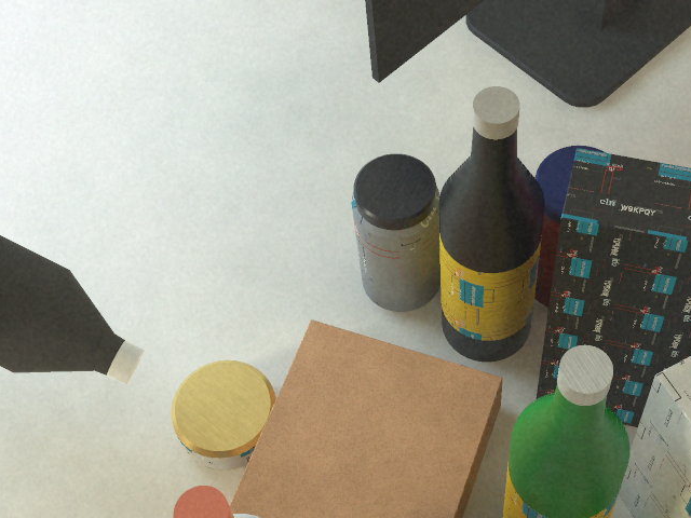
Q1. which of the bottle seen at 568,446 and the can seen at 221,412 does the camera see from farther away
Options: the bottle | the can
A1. the can

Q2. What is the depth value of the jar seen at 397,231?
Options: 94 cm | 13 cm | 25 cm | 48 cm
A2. 94 cm

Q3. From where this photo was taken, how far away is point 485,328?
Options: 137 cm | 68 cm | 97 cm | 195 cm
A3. 97 cm

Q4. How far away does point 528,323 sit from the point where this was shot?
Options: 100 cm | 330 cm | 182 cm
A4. 100 cm

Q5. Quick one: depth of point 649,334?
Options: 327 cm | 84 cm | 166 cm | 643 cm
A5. 84 cm

